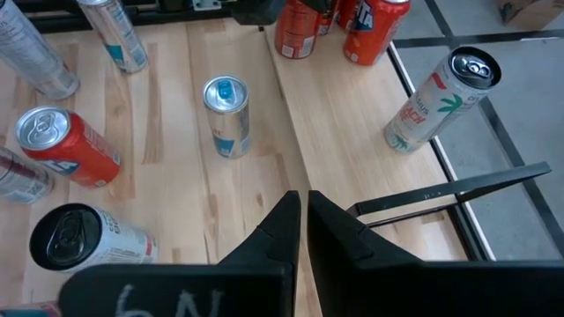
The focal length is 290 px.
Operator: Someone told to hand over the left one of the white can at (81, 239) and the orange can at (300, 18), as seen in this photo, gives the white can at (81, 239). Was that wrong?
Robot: No.
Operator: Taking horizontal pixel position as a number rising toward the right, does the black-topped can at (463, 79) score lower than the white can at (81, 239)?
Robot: No.
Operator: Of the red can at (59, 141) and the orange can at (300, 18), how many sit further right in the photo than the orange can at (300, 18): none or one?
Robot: None.
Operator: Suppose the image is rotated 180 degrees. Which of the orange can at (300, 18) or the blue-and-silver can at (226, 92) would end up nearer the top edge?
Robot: The blue-and-silver can.
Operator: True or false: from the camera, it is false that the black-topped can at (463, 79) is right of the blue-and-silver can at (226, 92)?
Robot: False.
